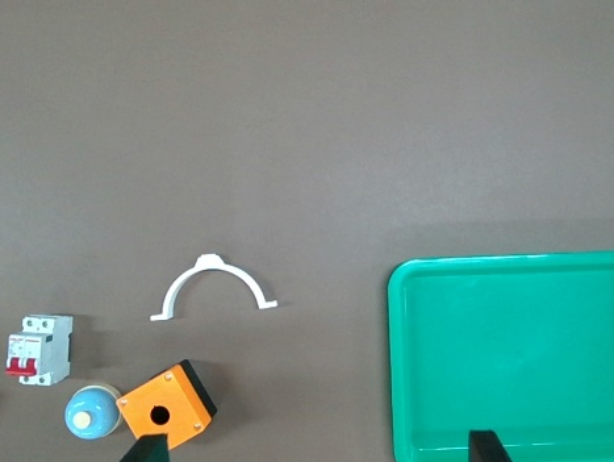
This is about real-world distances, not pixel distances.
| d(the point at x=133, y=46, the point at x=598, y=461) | 75.8 centimetres |
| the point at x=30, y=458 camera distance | 64.4 centimetres |
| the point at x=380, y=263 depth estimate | 62.1 centimetres |
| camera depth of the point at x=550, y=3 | 61.7 centimetres |
